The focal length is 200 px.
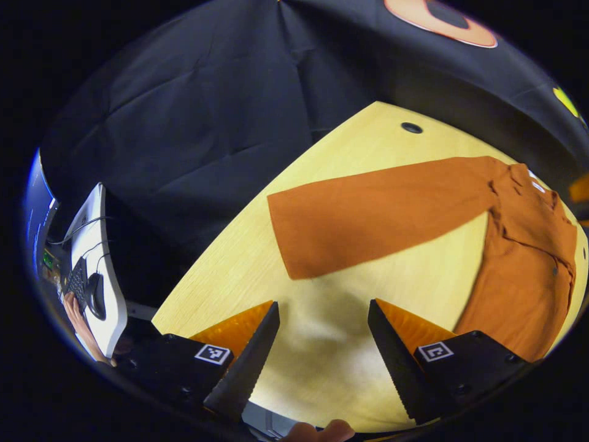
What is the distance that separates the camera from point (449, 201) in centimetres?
22.2

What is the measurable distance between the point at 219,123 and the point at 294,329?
0.600m

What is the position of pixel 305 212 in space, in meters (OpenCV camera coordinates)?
(0.014, -0.012, 0.247)

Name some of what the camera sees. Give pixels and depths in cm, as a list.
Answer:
- yellow table (327, 362): 13.8 cm

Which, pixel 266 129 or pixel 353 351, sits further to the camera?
pixel 266 129

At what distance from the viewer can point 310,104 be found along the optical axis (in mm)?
509

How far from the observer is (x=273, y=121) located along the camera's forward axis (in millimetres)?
527

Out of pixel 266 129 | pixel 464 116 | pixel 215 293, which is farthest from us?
pixel 266 129

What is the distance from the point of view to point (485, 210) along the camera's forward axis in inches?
7.76

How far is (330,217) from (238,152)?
49.2 centimetres

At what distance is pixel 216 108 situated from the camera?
1.466 ft

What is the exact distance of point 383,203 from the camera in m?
0.239

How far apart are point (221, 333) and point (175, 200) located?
71.2 centimetres

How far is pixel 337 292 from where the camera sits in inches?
7.13

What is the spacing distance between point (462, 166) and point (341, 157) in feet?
0.797

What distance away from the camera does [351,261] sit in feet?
0.655

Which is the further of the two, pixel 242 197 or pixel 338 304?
pixel 242 197

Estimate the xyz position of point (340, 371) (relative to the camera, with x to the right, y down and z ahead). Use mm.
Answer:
(35, 161, 130)
